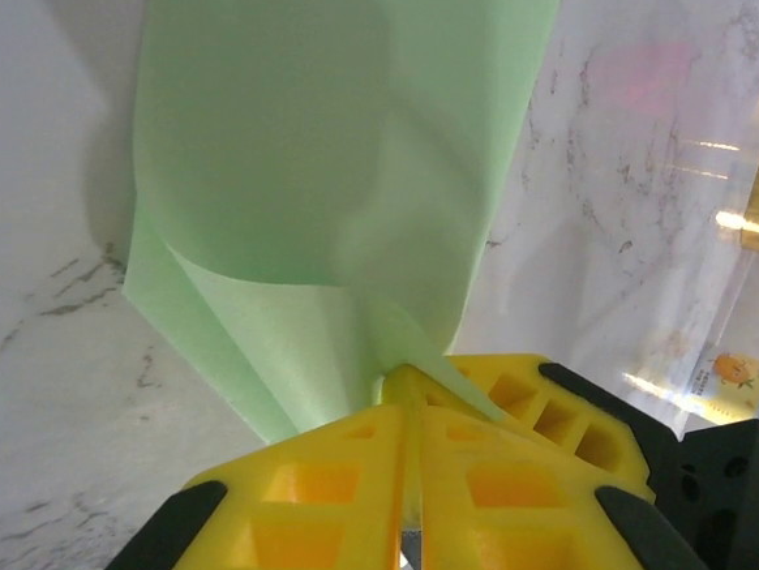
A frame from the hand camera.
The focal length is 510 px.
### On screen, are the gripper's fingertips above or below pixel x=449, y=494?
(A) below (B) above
(B) above

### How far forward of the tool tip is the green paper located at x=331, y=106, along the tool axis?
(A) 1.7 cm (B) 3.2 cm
(B) 3.2 cm

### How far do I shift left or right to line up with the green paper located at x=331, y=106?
Left: 1.6 cm.

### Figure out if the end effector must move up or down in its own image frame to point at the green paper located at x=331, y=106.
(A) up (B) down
(A) up

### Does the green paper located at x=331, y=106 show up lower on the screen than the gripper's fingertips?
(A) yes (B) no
(B) no

